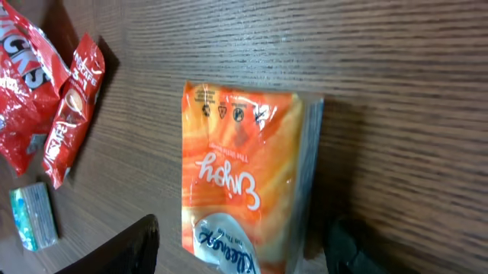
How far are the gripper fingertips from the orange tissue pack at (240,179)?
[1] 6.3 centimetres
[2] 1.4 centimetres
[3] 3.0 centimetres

[3]

